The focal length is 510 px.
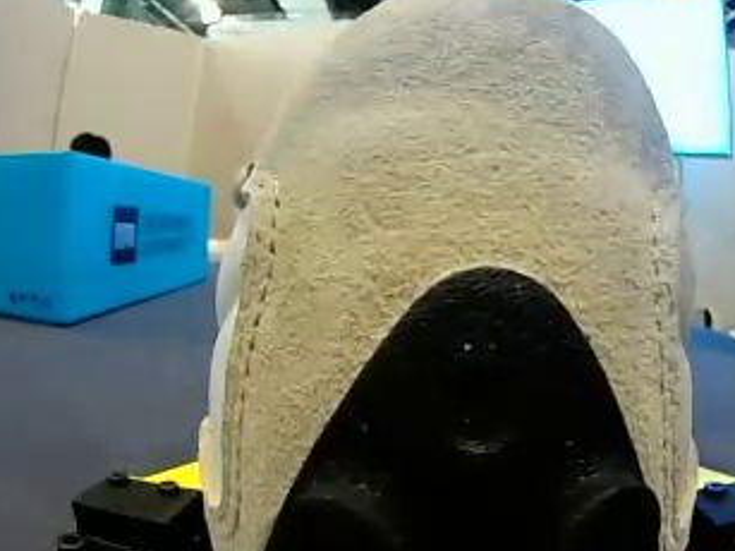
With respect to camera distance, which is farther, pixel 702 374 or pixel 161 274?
pixel 161 274

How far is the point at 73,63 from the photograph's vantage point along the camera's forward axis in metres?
2.134

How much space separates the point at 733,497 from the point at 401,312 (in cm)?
6.8

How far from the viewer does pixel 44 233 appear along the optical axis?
1.187 feet

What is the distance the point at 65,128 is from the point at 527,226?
9.077ft

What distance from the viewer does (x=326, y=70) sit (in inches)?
3.09

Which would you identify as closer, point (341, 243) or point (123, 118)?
point (341, 243)

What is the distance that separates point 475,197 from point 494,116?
0.54 inches

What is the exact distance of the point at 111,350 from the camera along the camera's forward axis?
0.317 meters

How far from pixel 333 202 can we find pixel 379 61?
0.082ft

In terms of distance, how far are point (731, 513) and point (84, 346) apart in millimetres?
367

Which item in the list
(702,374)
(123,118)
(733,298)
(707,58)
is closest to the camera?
(702,374)

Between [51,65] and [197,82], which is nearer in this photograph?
[51,65]

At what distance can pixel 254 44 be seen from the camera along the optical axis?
2.579m

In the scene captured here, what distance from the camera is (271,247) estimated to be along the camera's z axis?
0.233 ft

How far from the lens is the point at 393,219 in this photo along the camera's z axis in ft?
0.224

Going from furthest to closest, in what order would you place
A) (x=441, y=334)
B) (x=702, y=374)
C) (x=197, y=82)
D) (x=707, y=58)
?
(x=197, y=82)
(x=707, y=58)
(x=702, y=374)
(x=441, y=334)

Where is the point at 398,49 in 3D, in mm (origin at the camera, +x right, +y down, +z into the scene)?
(4, -36, 75)

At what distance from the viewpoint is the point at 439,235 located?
0.067m

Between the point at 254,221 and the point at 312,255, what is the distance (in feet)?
0.037

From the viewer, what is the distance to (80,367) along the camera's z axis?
0.274 meters

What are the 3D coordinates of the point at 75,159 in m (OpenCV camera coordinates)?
(-0.245, -0.091, 0.361)

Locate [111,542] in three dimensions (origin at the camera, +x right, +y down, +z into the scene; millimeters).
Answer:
(-43, 43, 67)
